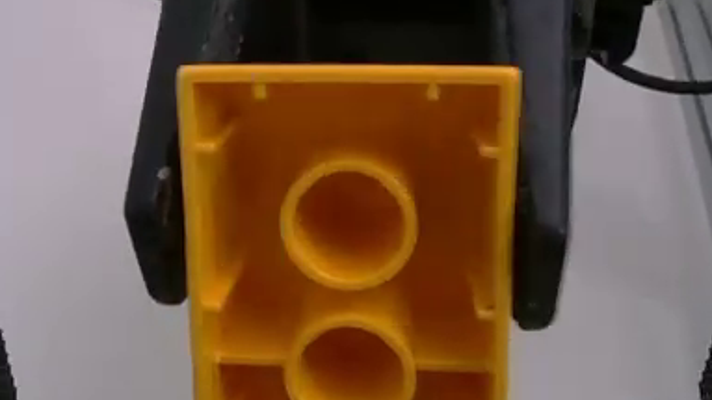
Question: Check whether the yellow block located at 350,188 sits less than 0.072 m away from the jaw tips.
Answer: Yes

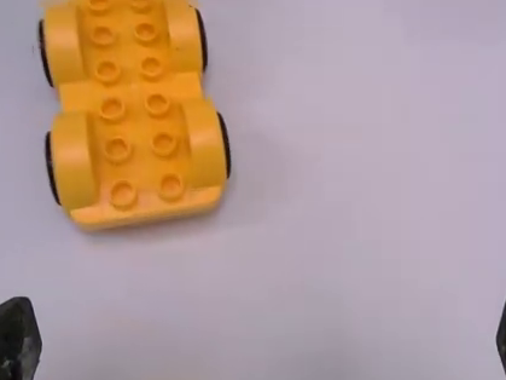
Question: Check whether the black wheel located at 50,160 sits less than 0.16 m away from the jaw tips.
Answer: Yes

